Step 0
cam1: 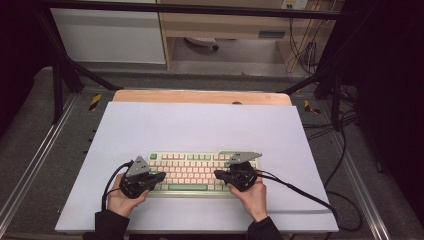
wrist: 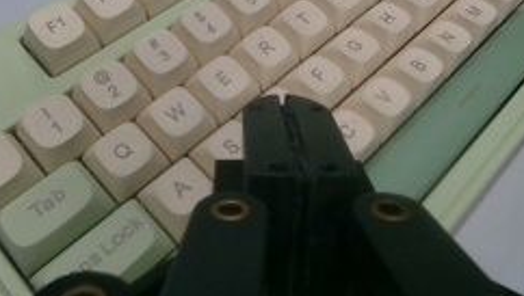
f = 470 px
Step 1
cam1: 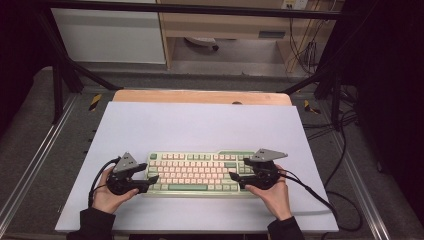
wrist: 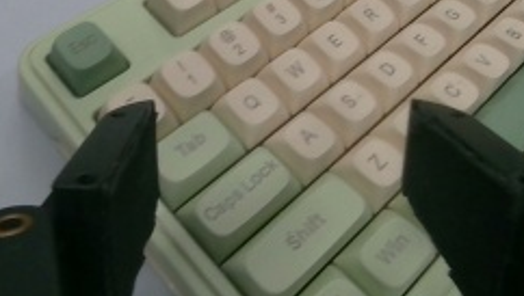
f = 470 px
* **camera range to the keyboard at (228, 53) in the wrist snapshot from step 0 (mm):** 153
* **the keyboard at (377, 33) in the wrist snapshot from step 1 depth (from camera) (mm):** 160
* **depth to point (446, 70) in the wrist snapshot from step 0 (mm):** 159
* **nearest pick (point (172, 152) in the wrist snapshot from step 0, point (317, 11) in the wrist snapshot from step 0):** point (172, 152) in the wrist snapshot from step 0
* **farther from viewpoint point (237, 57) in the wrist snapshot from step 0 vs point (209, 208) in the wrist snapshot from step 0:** point (237, 57) in the wrist snapshot from step 0
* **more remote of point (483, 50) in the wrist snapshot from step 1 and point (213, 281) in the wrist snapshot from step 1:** point (483, 50) in the wrist snapshot from step 1
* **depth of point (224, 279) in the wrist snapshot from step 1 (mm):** 122
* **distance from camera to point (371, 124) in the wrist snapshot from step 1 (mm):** 146
